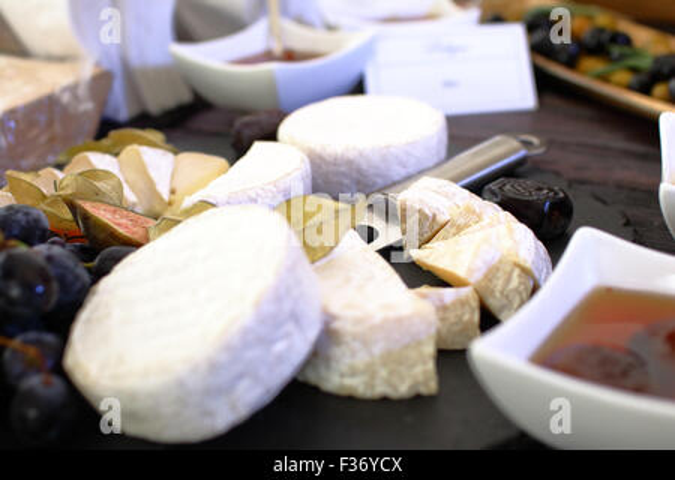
<question>Say which is nearer to the lens: the silver cheese knife or the white ceramic bowl near (273, 74). Reply in plain English.</question>
<answer>The silver cheese knife.</answer>
<question>Depth comparison between the yellow cheese wedge near (471, 221) and the white card: which is farther? Reply in plain English.</question>
<answer>The white card is deeper.</answer>
<question>what length is the white card
A rough figure will do. Reply in plain English.</question>
<answer>Probably 12 cm.</answer>
<question>Estimate the physical length of the white ceramic bowl near (273, 74) from the picture. A rough figure will do. Reply in plain English.</question>
<answer>It comes to about 13 cm.</answer>
